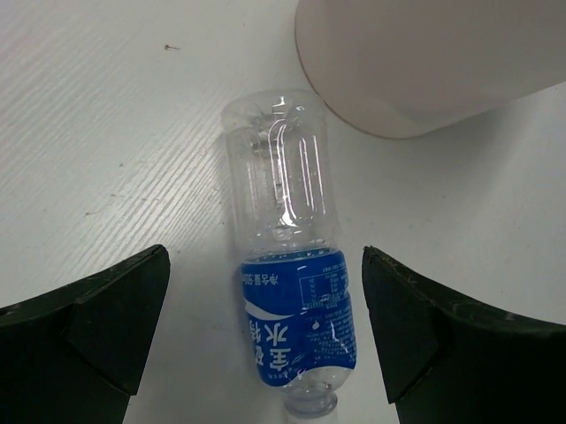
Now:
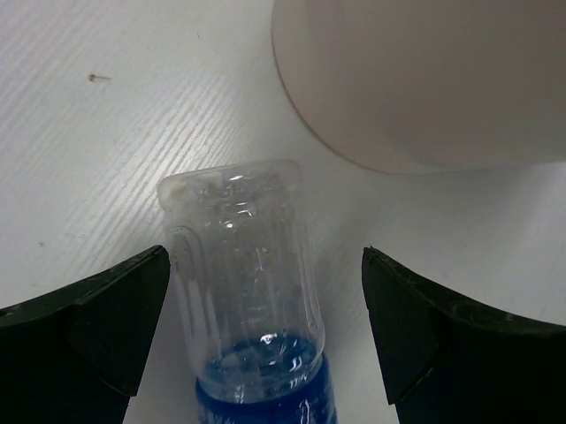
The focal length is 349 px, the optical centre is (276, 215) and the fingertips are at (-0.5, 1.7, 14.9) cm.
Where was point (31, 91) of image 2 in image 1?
[122, 53]
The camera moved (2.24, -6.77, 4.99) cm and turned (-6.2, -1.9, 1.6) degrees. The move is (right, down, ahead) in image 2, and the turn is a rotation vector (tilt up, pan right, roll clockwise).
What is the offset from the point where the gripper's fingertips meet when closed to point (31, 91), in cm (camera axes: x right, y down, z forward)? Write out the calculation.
Match in image 1: (122, 53)
Lens distortion: small
Without the rotation = (122, 53) rotated by (6.2, 1.9, -1.6) degrees = (122, 12)
Shift in x = 122 - 31 = 91 px
Pixels from centre = 122 - 276 = -154 px
Depth = (focal length × move right - pixels from centre × move ahead) / shift = (349 × 2.24 - (-154) × 4.99) / 91 = (781.76 - (-768.46)) / 91 = 1550.22 / 91 = 17.0 cm
Right of the camera ≈ -12.1 cm
Down from the camera ≈ -6.1 cm
From the fingertips = (right, down, depth) - fingertips = (-12.1, -6.1, 17.0) - (-0.5, 1.7, 14.9) = (-11.6, -7.8, 2.1) cm
Would closing now pinch that exact spot? no
